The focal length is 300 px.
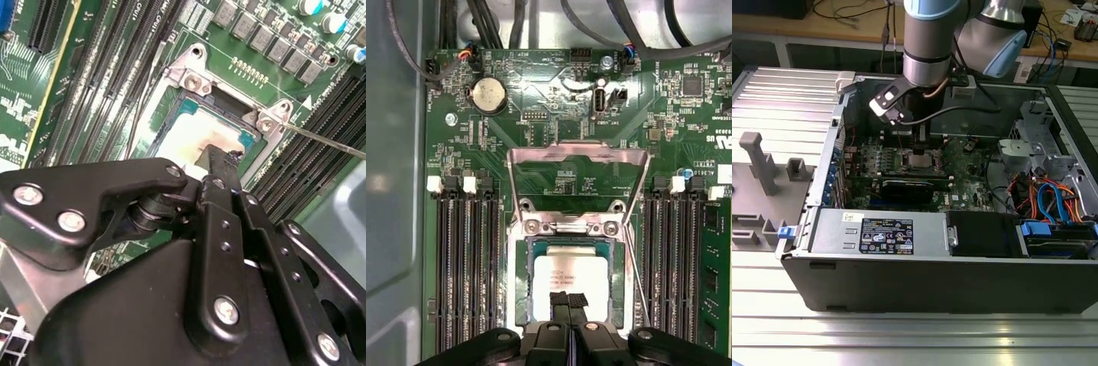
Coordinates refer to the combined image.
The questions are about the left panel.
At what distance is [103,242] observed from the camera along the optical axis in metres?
0.097

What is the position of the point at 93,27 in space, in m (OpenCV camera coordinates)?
(-0.042, -0.073, 0.142)

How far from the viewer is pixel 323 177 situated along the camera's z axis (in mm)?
184

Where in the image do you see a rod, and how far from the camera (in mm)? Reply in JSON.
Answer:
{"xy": [349, 149], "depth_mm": 117}

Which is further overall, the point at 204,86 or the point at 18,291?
the point at 204,86

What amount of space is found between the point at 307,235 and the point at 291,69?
0.082 m

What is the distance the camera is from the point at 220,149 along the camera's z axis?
169 mm

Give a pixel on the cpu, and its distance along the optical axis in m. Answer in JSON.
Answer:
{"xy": [184, 140], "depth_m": 0.166}

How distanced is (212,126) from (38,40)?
92mm

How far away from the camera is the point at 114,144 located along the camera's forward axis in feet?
0.576

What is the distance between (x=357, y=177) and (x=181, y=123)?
0.378ft

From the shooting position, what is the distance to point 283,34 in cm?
14.2

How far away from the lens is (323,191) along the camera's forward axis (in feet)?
0.626

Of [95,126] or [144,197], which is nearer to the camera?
[144,197]

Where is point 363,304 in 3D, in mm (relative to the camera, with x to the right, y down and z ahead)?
(56, 38, 91)

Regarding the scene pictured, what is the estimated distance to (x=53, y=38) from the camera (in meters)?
0.144

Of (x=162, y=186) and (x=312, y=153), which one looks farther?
(x=312, y=153)

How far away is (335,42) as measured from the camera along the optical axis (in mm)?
145

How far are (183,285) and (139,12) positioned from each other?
4.95 inches
